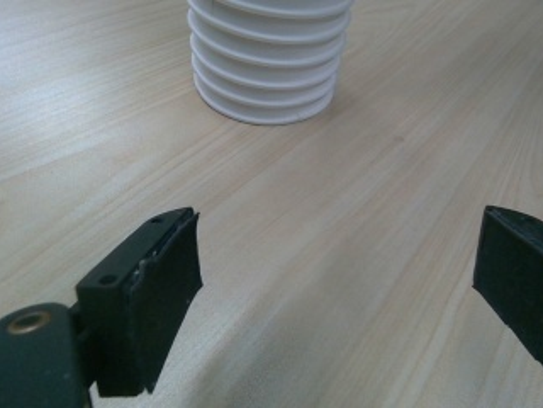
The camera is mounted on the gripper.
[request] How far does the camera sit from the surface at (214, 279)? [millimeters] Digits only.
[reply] 148
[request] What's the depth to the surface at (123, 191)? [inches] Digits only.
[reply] 6.8
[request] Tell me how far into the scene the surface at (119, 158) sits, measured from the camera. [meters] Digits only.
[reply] 0.185
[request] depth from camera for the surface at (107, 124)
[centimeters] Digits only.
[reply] 19.9
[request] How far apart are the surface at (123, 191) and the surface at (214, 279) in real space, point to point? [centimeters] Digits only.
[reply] 6.2
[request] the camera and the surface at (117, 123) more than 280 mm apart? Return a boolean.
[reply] false
